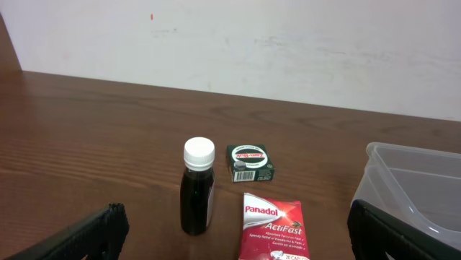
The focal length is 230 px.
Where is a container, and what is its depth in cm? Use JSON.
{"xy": [410, 183], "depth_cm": 31.2}
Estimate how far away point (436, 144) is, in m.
0.505
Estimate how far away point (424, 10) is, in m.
0.484
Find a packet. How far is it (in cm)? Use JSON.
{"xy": [274, 241], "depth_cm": 23.4}
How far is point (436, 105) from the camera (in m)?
0.592
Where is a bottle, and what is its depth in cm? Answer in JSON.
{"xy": [197, 183], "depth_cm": 22.9}
